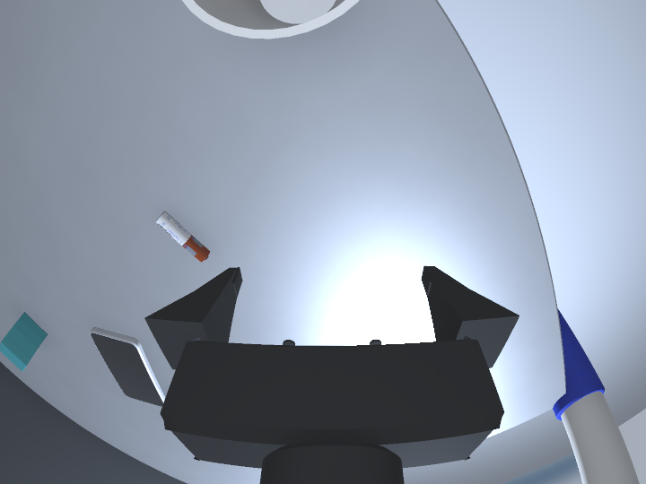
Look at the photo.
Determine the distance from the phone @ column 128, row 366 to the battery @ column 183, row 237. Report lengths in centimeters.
21.8 cm.
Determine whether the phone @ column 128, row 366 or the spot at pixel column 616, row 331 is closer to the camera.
The phone @ column 128, row 366.
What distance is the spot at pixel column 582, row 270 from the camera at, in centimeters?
99.7 cm.
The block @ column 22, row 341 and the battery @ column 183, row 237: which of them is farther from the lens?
The block.
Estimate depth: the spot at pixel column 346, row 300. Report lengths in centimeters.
24.3 cm.
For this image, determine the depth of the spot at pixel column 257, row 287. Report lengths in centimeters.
23.9 cm.
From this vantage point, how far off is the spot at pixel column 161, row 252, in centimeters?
22.6 cm.
